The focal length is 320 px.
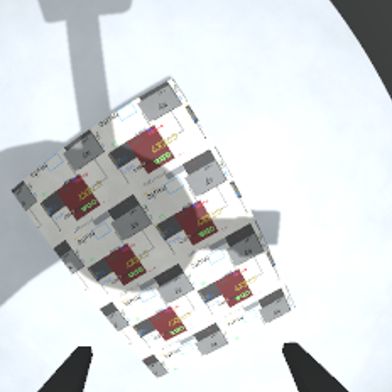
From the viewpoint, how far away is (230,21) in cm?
24.5

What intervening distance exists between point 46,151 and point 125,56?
10.2cm

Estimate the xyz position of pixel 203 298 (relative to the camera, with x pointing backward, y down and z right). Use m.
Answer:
(-0.266, 0.089, 0.007)

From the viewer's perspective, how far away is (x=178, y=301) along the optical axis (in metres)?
0.264

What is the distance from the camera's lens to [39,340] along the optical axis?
10.66 inches

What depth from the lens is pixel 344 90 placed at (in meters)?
0.263

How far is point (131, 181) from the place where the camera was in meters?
0.244

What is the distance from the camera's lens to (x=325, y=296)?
29.5 cm

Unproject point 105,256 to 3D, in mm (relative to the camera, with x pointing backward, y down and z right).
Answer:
(-251, 48, -75)

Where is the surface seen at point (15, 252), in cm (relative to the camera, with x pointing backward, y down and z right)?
(-25.5, 4.3, -16.6)

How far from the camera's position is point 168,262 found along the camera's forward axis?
25.7 centimetres

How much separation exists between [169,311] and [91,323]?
8.1 centimetres

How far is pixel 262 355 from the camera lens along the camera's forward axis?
29.9 cm

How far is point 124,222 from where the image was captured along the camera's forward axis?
0.248 meters
